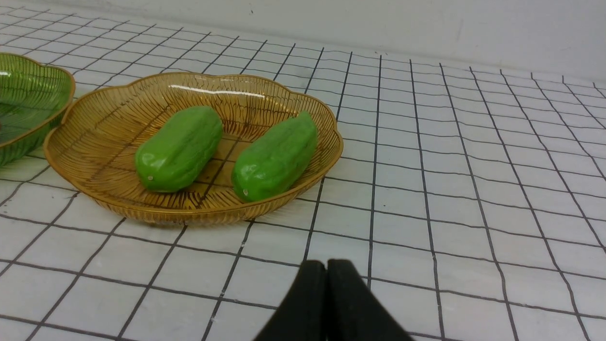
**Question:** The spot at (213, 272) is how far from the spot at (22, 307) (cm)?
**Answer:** 11.5 centimeters

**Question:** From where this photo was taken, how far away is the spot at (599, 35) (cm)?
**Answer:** 66.1 centimeters

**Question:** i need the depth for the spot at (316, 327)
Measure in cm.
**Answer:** 8.2 centimeters

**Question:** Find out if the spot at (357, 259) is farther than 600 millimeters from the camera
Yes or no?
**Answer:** no

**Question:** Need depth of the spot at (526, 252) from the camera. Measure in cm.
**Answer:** 35.1 centimeters

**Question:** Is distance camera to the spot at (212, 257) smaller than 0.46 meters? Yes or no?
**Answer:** yes

